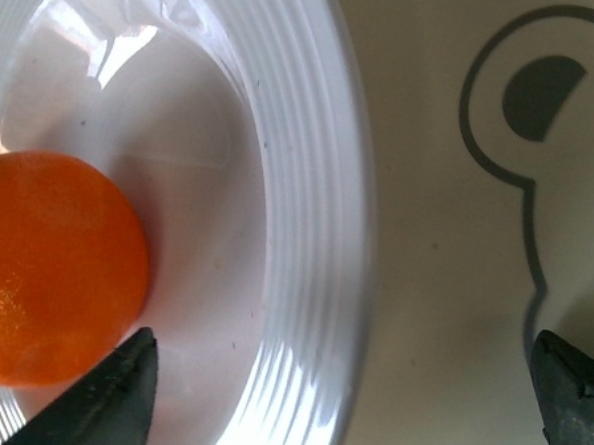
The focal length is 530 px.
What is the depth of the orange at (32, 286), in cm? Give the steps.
True size: about 7.0 cm
Edge pixels: (7, 155), (52, 383)
Size in the image = sqrt((52 - 7)^2 + (383 - 155)^2) = 232 px
Distance = focal length * true size / size in the image = 530 * 7.0 / 232 = 16.0 cm
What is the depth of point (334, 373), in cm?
9.5
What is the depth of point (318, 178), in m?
0.099
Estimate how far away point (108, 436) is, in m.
0.078
